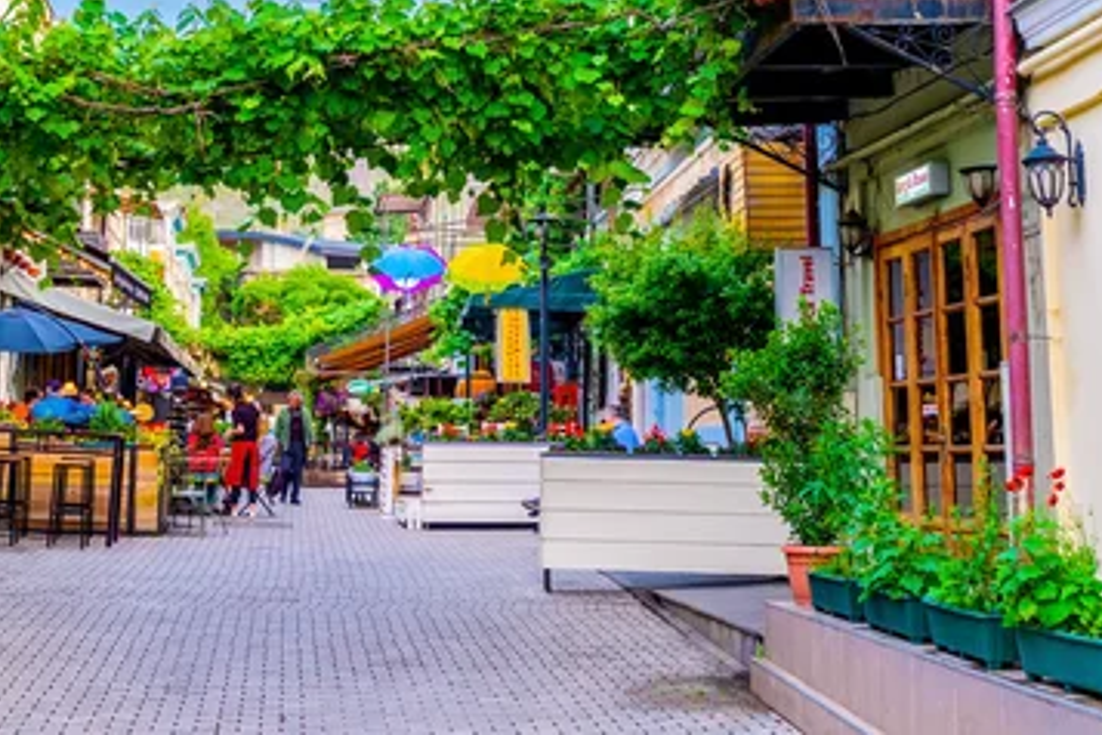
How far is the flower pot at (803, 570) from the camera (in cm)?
923.4
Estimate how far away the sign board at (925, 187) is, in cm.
1122.7
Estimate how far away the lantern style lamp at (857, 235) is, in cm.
1283.6
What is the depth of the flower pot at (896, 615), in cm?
751.6
